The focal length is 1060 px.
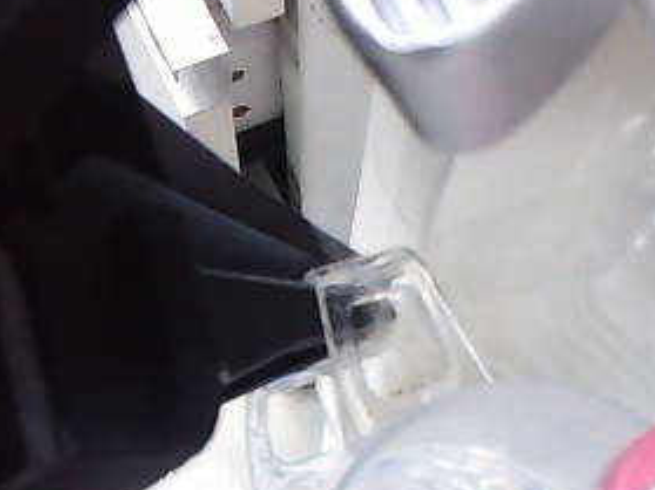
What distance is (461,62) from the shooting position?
3.01 inches

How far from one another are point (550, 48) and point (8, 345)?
0.185 ft

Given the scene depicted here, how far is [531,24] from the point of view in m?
0.076

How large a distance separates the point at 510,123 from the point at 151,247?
0.047 meters

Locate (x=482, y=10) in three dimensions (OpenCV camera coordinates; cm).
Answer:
(1.1, -1.6, 7.3)

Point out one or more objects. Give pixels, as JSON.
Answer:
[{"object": "clear handle", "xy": [372, 327]}]

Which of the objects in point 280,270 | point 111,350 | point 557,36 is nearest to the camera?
point 557,36

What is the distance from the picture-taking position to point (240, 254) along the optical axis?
0.153 metres

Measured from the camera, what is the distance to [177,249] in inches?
4.77

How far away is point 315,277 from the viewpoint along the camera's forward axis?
169 millimetres

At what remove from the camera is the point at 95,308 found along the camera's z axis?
11.1 centimetres

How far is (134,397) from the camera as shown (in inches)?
4.20

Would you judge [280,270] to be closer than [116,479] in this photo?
No

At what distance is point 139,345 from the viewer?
11.2 cm

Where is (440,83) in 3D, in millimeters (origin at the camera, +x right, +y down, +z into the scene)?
(8, -12, 79)

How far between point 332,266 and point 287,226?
12mm

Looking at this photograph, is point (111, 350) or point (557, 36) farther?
point (111, 350)
